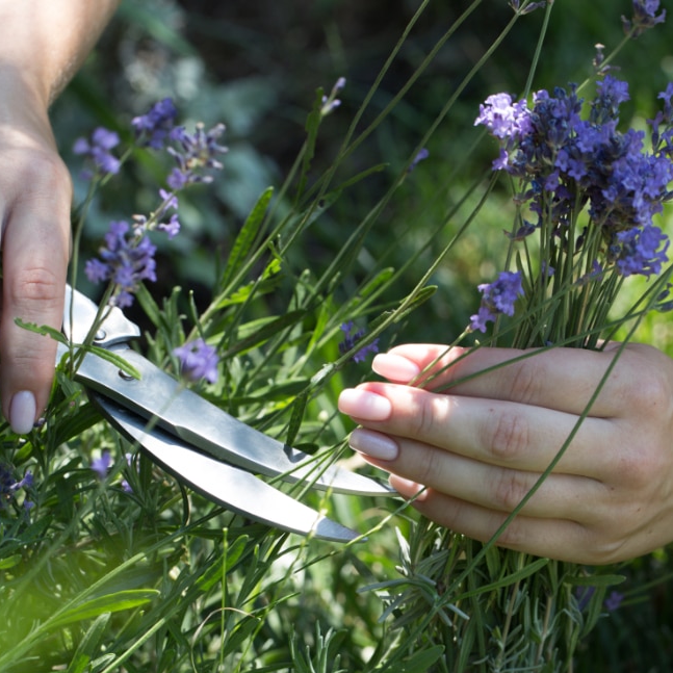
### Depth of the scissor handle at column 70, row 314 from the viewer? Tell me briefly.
59.1 cm, roughly.

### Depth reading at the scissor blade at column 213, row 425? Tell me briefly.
Looks like 60.3 cm.

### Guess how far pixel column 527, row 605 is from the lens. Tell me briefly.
Depth: 60.8 cm.

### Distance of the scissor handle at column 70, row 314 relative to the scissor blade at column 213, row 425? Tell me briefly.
Just about 7.1 cm.

